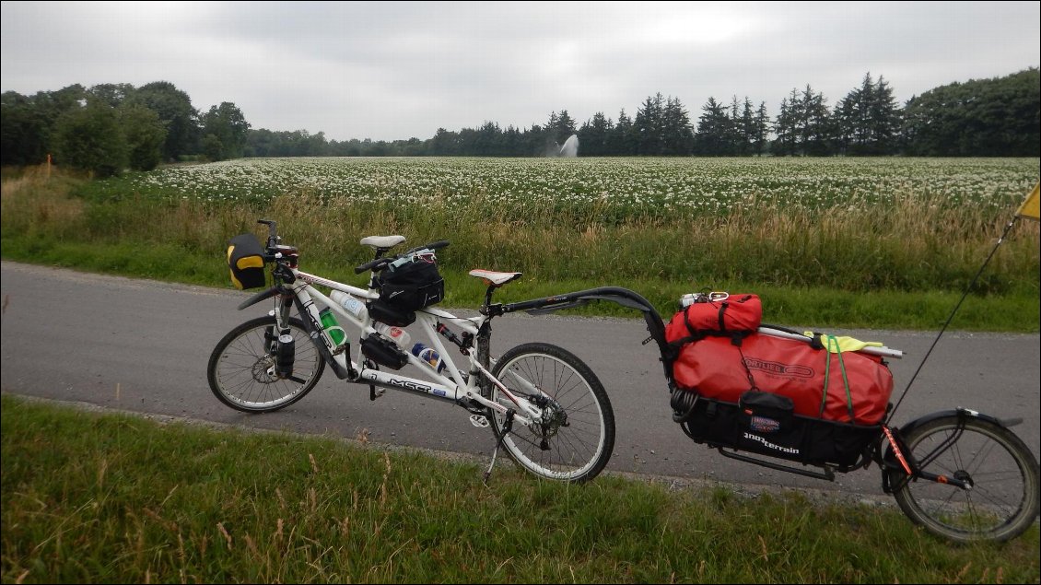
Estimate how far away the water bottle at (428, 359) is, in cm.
374.8
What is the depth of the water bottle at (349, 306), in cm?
390.6
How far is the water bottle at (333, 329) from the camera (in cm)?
399.8
